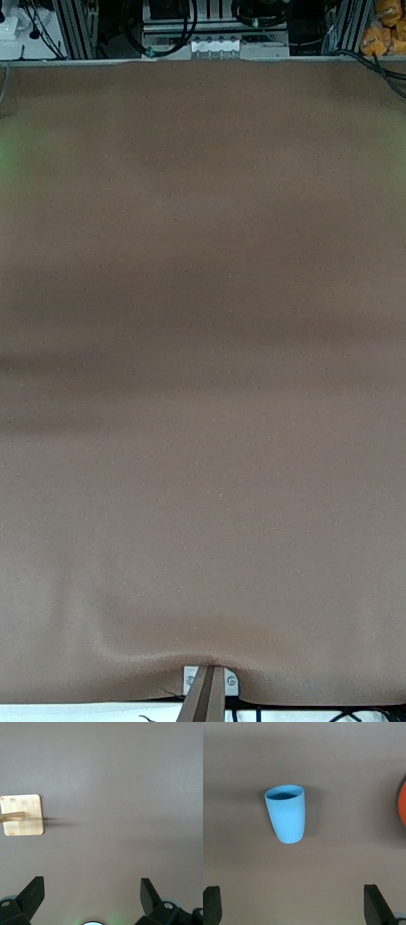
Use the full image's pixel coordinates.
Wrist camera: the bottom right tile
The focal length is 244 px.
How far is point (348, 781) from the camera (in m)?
0.511
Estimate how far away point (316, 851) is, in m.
0.566
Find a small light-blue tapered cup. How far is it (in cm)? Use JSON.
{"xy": [286, 814], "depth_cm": 46.7}
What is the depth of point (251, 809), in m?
0.534
